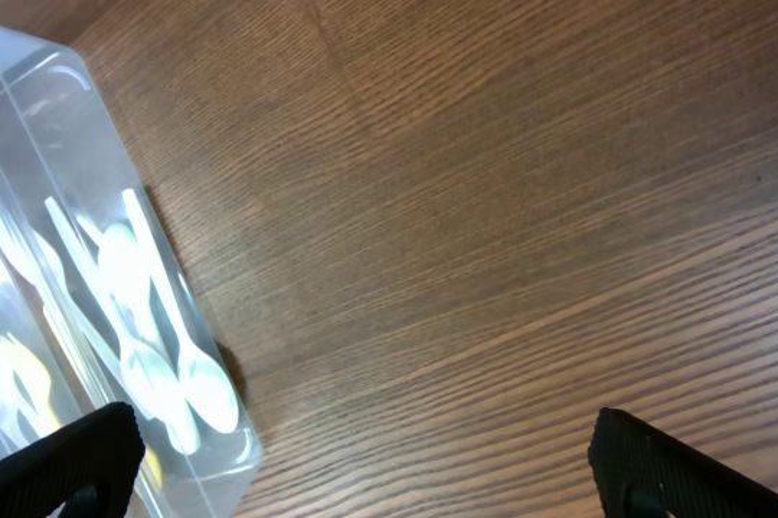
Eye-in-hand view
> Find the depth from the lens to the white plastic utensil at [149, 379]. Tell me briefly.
12.4 in from the camera.
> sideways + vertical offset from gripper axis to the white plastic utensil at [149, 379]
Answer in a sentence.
Move the gripper 5.8 in to the left and 5.3 in down.
